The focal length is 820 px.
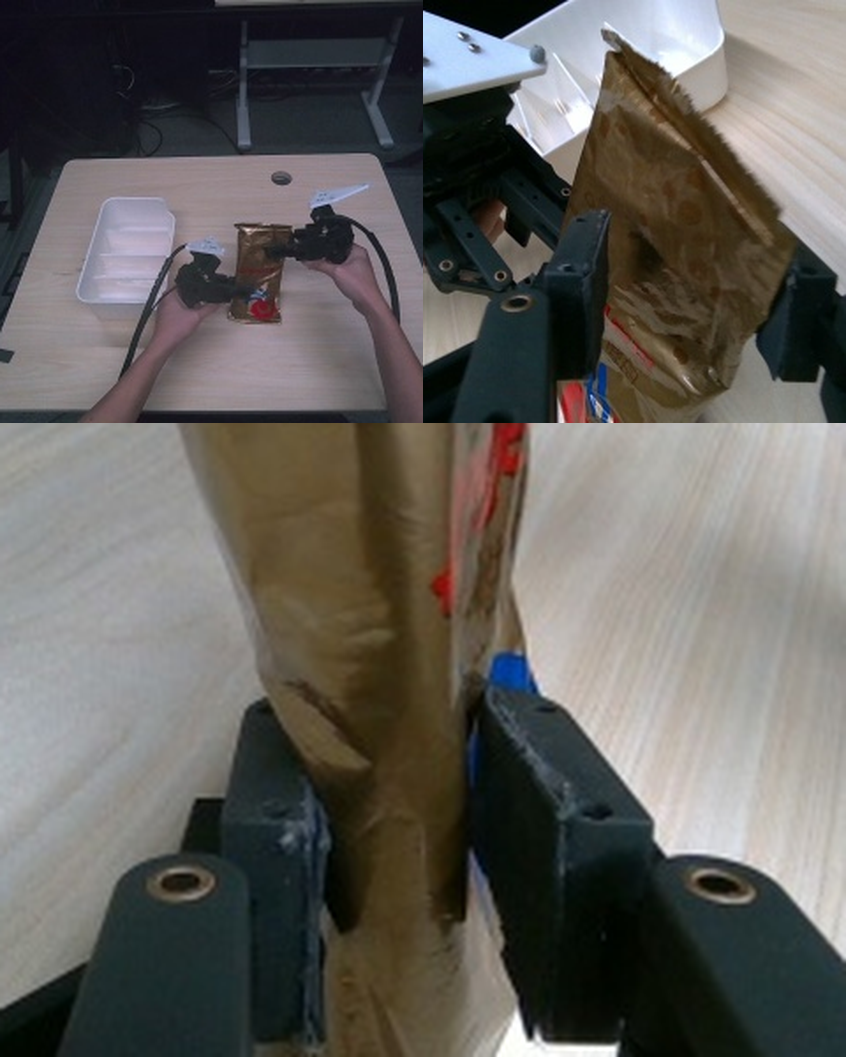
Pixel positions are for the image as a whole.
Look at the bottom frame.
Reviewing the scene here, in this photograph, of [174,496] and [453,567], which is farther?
[174,496]

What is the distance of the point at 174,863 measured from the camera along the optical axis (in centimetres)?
7.2

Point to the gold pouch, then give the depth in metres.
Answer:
(378, 537), 0.070 metres

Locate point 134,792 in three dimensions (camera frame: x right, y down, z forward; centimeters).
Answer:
(-5.1, 0.9, 13.9)

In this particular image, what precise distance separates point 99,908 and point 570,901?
8.3cm

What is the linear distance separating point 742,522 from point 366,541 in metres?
0.247

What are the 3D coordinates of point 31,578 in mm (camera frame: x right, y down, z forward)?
(-76, -31, 149)

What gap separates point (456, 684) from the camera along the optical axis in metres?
0.084

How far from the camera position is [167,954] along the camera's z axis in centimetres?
6.1

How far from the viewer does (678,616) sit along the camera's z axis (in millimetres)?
239

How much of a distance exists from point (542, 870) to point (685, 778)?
0.137 metres

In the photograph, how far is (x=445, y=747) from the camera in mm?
83

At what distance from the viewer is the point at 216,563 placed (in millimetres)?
172

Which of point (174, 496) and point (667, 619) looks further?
point (667, 619)

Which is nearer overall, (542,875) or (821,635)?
(542,875)

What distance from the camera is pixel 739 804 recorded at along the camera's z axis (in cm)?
21.1

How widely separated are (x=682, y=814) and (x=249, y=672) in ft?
0.350

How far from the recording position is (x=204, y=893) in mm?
68
